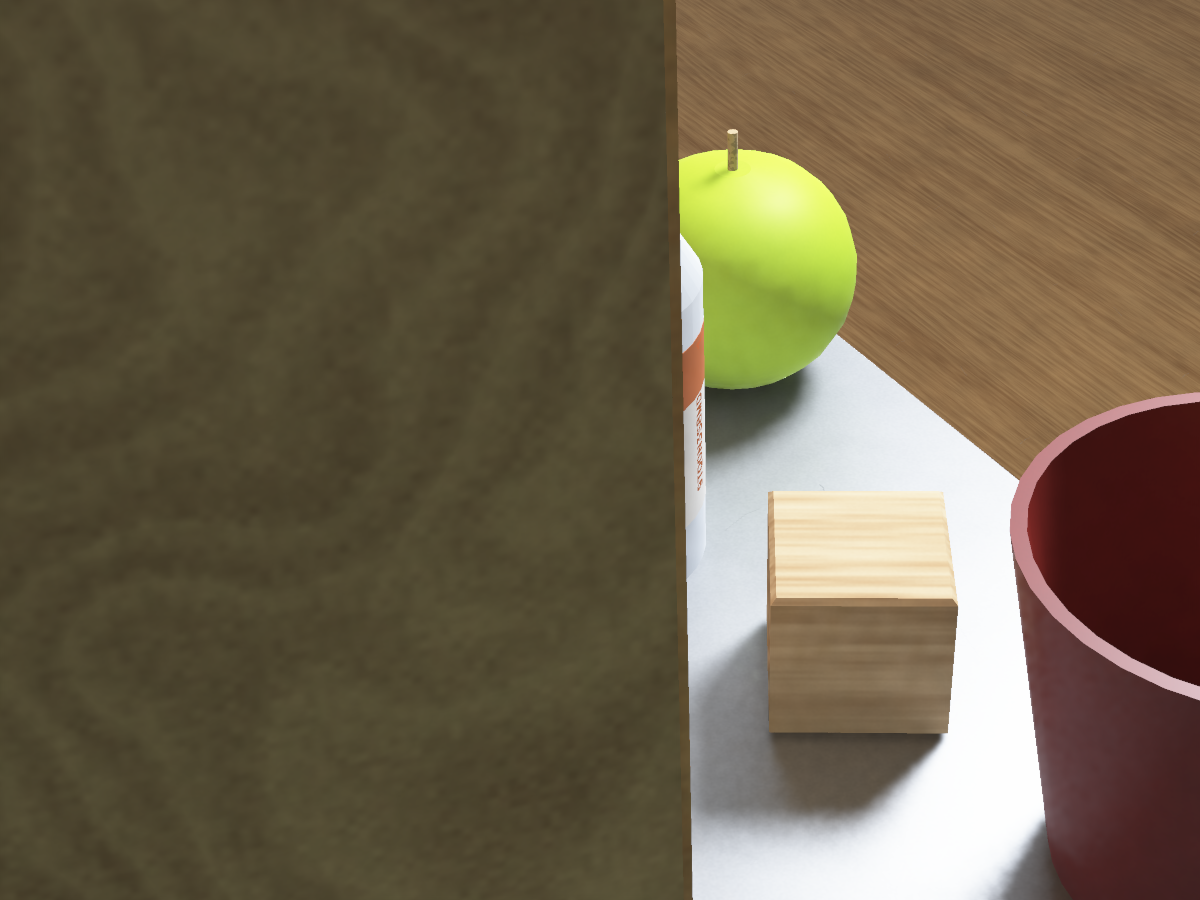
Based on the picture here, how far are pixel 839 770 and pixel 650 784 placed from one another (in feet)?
0.449

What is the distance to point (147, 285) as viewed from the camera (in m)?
0.226

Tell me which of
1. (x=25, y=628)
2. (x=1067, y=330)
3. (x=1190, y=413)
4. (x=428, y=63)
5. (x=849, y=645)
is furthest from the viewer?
(x=1067, y=330)

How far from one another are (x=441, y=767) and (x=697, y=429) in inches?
7.33

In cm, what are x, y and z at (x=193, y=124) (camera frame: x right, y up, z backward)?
(-4.2, 3.4, -21.7)

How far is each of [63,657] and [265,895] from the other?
5.2 centimetres

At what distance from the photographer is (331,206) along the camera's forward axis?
0.227 m

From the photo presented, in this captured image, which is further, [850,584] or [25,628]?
[850,584]

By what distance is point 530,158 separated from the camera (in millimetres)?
231

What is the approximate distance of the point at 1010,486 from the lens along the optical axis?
49.6 centimetres

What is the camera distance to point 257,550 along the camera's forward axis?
0.251m

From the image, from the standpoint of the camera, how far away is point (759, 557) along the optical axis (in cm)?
47.9

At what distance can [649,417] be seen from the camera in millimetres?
256

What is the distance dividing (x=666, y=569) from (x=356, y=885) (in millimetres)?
64

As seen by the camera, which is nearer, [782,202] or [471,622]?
[471,622]

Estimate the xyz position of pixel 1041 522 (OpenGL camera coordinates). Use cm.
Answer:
(8.0, -1.3, -37.6)

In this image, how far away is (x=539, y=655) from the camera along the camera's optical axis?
274mm
